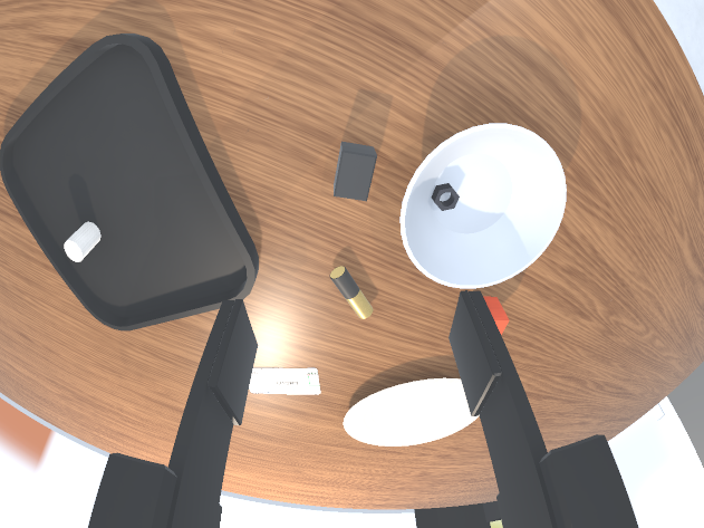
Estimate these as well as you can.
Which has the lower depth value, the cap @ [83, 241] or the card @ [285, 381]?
The cap.
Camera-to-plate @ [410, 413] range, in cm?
Around 39.8 centimetres.
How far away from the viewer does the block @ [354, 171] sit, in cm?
Around 18.5 centimetres.
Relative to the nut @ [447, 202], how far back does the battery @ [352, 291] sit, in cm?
Around 3.6 centimetres.
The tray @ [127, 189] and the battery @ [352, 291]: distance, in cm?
Around 19.4 centimetres.
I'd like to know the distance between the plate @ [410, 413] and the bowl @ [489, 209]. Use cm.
Around 29.8 centimetres.
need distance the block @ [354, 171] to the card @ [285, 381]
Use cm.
Around 25.7 centimetres.
